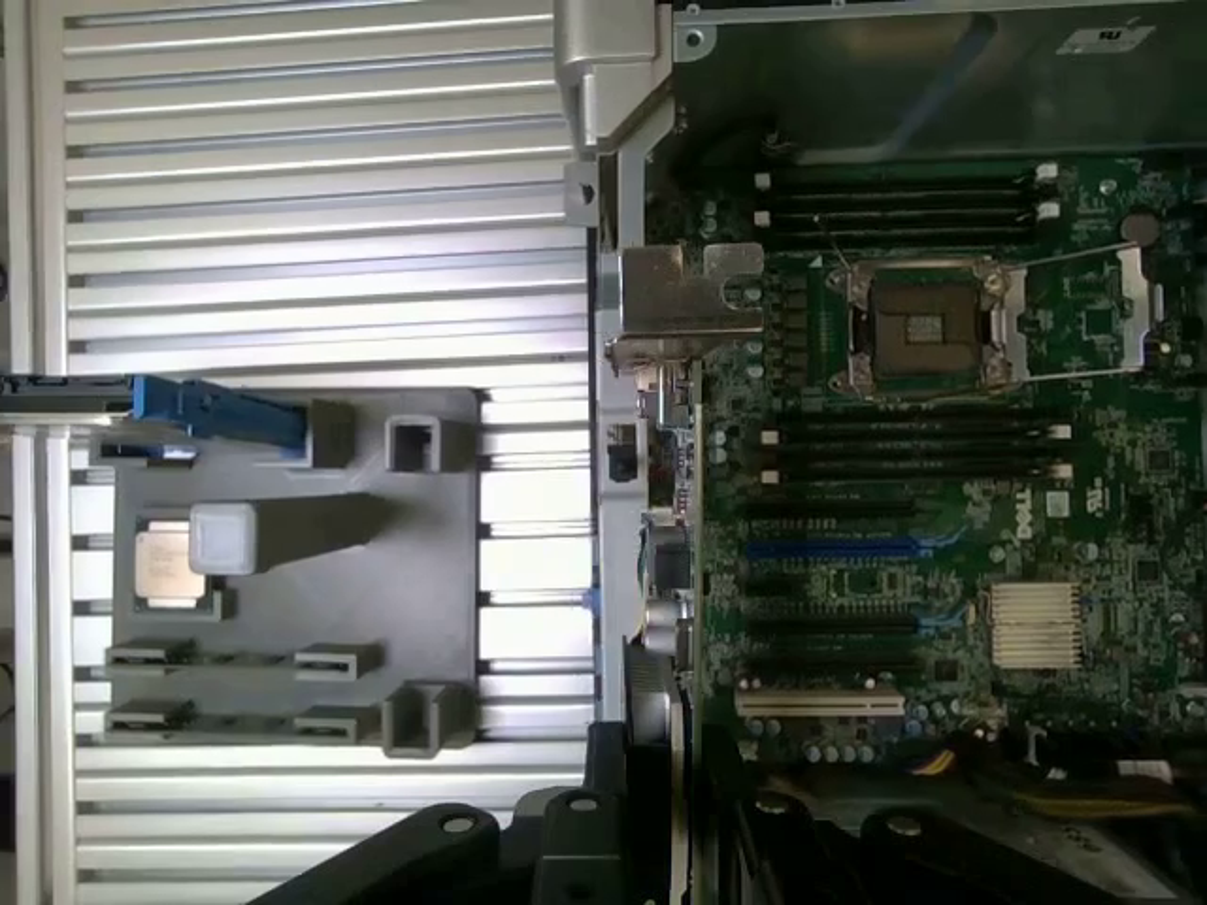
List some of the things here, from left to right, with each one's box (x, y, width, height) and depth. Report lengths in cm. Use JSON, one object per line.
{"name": "CPU processor chip", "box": [134, 520, 73, 85], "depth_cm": 41.6}
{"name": "green computer motherboard", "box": [656, 158, 551, 606], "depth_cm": 39.2}
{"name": "silver heatsink", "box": [990, 583, 93, 86], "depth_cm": 37.8}

